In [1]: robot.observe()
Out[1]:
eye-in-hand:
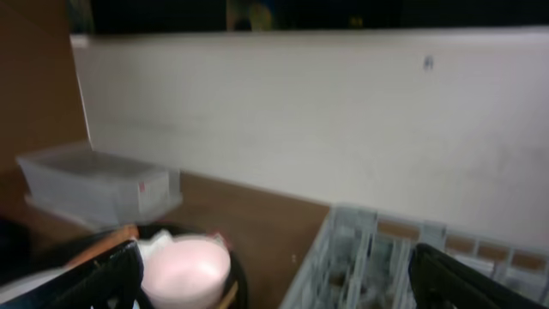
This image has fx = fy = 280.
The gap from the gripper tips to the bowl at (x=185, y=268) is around 380 mm.
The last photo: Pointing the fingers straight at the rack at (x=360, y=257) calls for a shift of 126 mm to the right and 229 mm down.
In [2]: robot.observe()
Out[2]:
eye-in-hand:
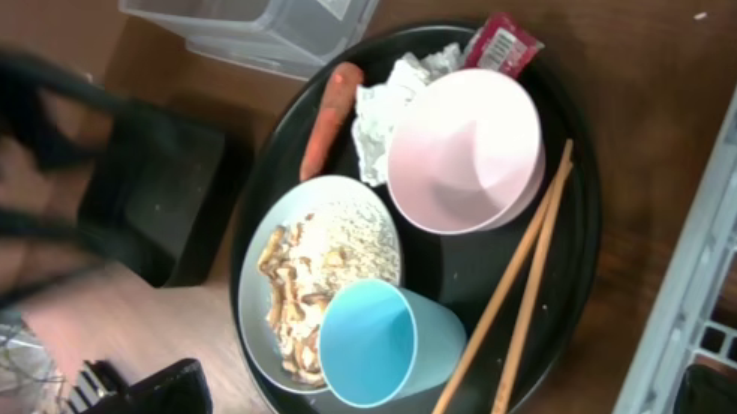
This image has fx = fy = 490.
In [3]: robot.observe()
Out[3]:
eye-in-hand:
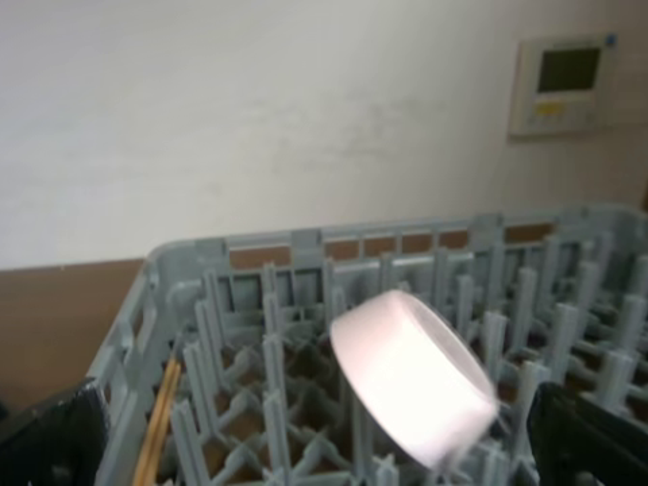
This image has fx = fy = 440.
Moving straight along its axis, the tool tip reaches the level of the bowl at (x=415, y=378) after 116 mm.
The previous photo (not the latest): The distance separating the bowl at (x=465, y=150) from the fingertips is 305 mm.
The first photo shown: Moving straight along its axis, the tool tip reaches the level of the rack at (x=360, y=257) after 230 mm.
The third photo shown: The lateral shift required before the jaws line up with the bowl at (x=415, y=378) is 56 mm to the right.
